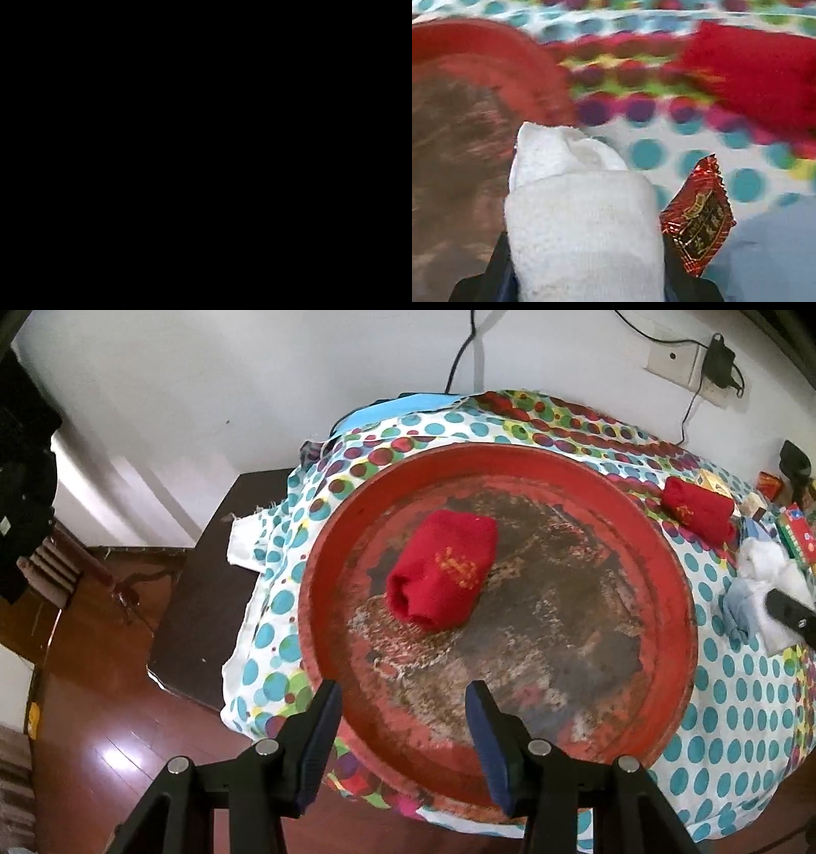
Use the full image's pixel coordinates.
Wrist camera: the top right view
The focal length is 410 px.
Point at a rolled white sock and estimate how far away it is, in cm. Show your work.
Position in the image: (588, 254)
Edges: (511, 252), (663, 249)
Size in the image = sqrt((663 - 511)^2 + (252 - 249)^2) = 152 px
Physical size: about 3.9 cm
Distance = focal length * physical size / size in the image = 410 * 3.9 / 152 = 10.5 cm
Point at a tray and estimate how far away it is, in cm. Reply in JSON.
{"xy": [420, 198], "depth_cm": 28.4}
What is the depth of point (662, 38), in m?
0.33
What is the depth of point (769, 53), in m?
0.23
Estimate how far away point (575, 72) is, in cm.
32.6
